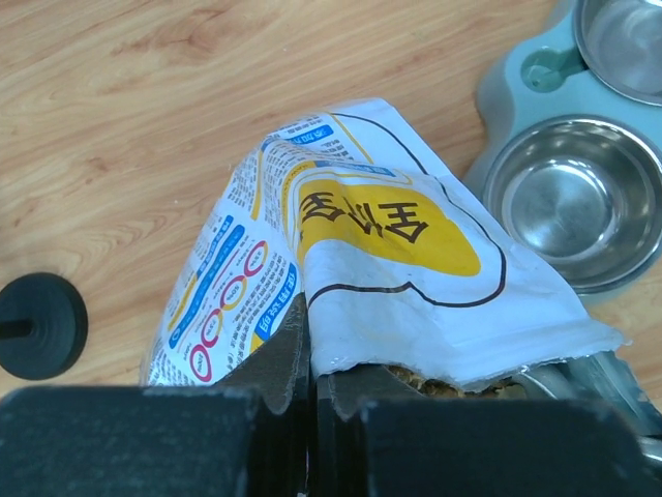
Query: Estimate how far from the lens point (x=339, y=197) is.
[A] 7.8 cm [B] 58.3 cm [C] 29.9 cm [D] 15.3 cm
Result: D
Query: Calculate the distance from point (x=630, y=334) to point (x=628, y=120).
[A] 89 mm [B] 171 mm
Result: B
